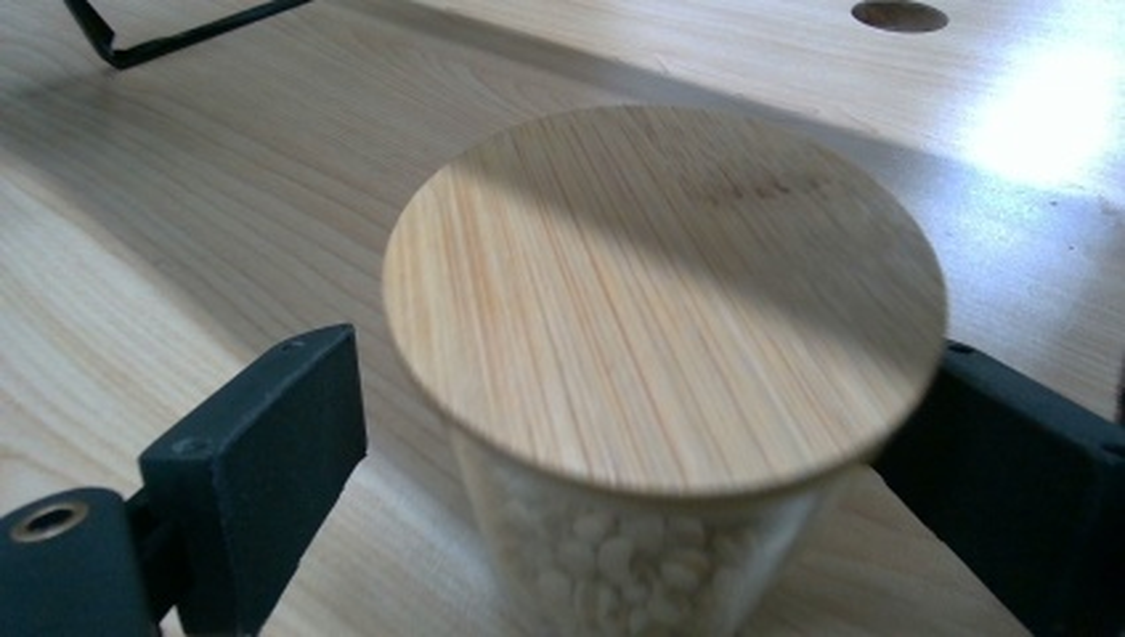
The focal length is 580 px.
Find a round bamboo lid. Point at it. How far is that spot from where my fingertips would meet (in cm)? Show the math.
Where the fingertips would meet: pixel (606, 362), depth ≈ 11.2 cm
Round bamboo lid: pixel (667, 290), depth ≈ 6.9 cm
Ahead = object depth - fingertip depth = 6.9 - 11.2 = -4.3 cm
Right of the fingertips ≈ 0.4 cm
Down from the fingertips ≈ -1.2 cm
Distance = sqrt(ahead^2 + right^2 + down^2) = sqrt((-4.3)^2 + 0.4^2 + (-1.2)^2) = 4.5 cm
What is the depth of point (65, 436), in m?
0.15
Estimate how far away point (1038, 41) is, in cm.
29.2
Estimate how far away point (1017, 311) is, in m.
0.17
